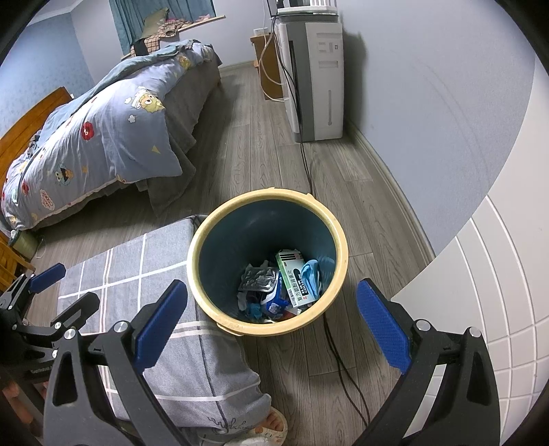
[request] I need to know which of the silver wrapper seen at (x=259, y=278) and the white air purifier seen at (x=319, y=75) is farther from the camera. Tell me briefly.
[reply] The white air purifier, I'd say.
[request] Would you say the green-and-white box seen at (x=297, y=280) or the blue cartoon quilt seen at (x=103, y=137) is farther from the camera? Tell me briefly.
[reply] The farther one is the blue cartoon quilt.
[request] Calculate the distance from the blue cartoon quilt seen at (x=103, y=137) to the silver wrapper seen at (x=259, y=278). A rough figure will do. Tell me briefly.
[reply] I get 72 cm.
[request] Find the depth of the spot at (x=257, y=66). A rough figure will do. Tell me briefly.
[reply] Its depth is about 115 cm.
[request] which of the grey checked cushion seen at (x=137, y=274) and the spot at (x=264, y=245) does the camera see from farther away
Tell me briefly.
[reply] It's the spot at (x=264, y=245).
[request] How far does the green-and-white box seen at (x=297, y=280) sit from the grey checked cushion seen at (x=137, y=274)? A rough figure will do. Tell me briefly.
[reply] They're about 35 cm apart.
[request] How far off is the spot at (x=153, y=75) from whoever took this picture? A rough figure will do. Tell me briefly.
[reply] It's roughly 60 cm from the lens.
